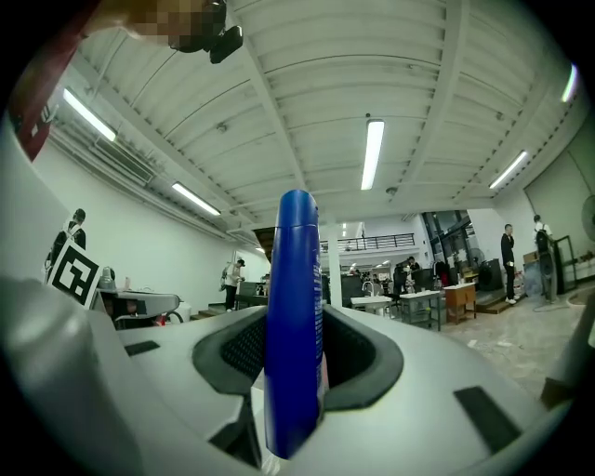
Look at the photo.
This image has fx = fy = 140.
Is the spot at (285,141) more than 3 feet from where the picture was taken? Yes
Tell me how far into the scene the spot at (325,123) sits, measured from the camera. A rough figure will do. Approximately 5 feet.
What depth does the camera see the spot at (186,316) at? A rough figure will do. 8 feet from the camera.
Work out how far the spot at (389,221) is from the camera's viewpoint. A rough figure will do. 19 feet.
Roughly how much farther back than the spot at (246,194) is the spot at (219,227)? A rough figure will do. by 5 feet
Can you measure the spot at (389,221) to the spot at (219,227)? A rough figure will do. Around 23 feet.
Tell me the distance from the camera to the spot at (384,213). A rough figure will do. The spot at (384,213) sits about 10 feet away.
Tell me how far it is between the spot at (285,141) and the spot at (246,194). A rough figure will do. It comes to 6 feet.
